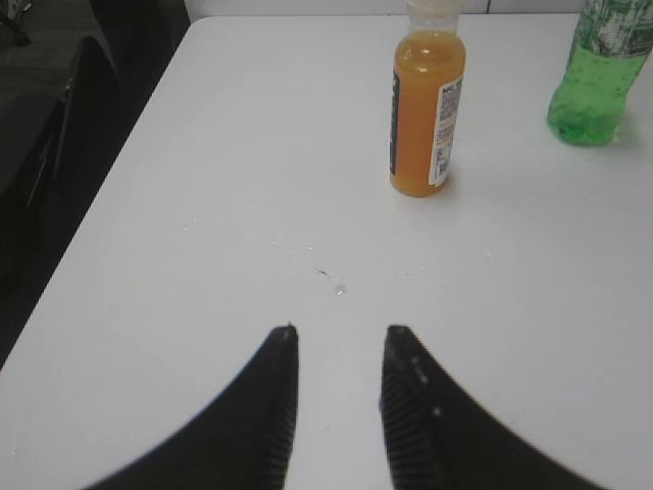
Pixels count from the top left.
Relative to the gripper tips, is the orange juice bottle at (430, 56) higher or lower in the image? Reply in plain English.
The orange juice bottle at (430, 56) is higher in the image.

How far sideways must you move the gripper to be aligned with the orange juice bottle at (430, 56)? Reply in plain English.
Looks like 2.6 inches to the right.

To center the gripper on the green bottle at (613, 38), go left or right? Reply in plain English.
Right, that's it.

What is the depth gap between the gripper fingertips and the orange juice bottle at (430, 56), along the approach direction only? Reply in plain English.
Around 10.3 inches forward.

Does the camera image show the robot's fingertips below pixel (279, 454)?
No.

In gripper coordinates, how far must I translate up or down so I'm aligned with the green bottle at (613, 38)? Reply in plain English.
It's 2.9 inches up.

